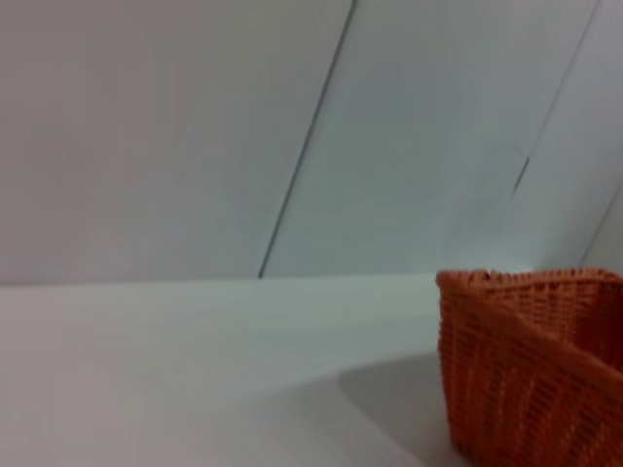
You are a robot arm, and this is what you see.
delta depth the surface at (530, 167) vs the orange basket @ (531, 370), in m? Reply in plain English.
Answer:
Taking the orange basket @ (531, 370) as the reference, the surface at (530, 167) is farther away by 0.400 meters.
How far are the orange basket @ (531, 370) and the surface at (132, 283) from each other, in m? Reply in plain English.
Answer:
Measured point to point, the orange basket @ (531, 370) and the surface at (132, 283) are 0.296 meters apart.
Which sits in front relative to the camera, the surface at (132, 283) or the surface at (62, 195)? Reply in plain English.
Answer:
Looking at the surface at (132, 283) and the surface at (62, 195), the camera sits closer to the surface at (62, 195).
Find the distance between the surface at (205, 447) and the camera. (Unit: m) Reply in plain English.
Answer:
The distance from the camera to the surface at (205, 447) comes out to 0.328 meters.
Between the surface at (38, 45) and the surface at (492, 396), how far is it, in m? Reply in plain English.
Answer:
The segment joining the surface at (492, 396) and the surface at (38, 45) has a length of 0.342 meters.
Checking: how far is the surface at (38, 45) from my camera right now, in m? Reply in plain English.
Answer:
The distance from the camera to the surface at (38, 45) is 0.345 meters.
